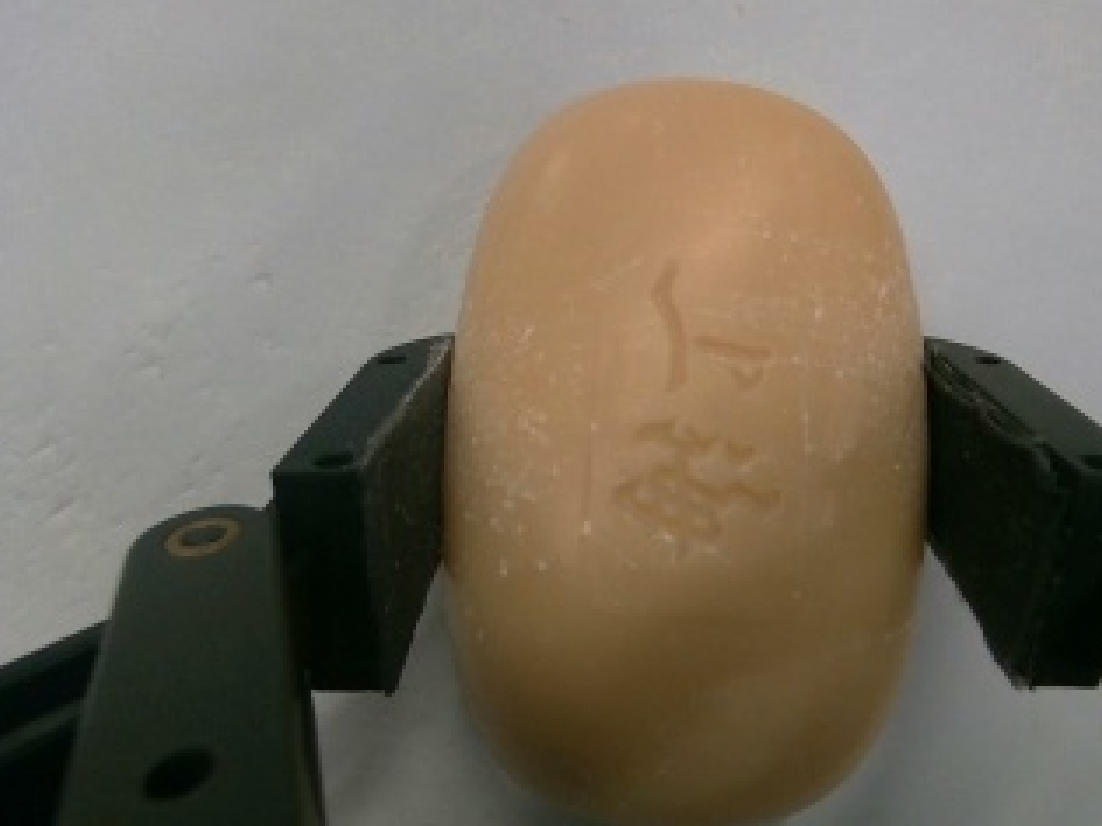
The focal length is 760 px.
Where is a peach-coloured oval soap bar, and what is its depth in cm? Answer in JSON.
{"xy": [687, 414], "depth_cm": 7.5}
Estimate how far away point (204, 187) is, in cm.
11.3
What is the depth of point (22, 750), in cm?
6.3
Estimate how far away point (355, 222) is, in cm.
11.3
